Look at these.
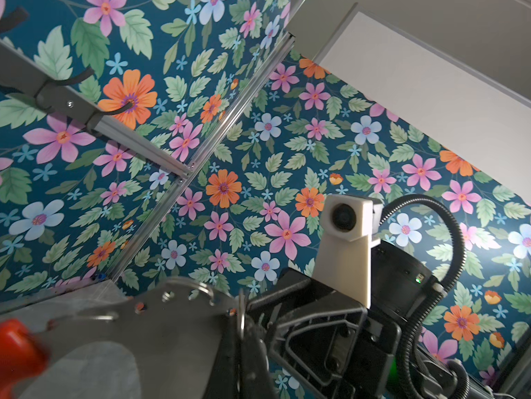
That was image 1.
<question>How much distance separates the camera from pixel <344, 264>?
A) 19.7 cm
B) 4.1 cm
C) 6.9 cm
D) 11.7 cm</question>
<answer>A) 19.7 cm</answer>
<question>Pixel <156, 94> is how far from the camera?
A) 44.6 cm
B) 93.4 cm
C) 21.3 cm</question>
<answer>A) 44.6 cm</answer>
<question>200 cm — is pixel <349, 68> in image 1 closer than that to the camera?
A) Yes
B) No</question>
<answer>A) Yes</answer>
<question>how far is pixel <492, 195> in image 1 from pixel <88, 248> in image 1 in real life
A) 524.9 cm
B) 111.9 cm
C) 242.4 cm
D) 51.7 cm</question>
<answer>B) 111.9 cm</answer>
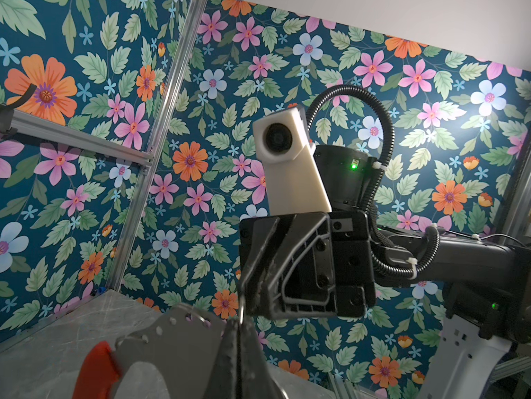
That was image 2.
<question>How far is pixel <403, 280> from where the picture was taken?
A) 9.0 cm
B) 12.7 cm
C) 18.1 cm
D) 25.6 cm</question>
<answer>D) 25.6 cm</answer>
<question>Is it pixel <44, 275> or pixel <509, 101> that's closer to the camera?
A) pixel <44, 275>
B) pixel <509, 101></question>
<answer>A) pixel <44, 275></answer>
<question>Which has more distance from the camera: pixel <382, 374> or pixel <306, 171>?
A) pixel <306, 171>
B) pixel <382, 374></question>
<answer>B) pixel <382, 374></answer>
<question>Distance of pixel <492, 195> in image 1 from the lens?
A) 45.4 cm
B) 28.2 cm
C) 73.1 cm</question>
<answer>C) 73.1 cm</answer>
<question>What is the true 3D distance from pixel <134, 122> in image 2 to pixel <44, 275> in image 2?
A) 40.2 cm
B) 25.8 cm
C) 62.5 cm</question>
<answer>A) 40.2 cm</answer>
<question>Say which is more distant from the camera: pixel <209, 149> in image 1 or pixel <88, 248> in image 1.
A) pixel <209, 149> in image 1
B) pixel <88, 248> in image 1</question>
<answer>A) pixel <209, 149> in image 1</answer>
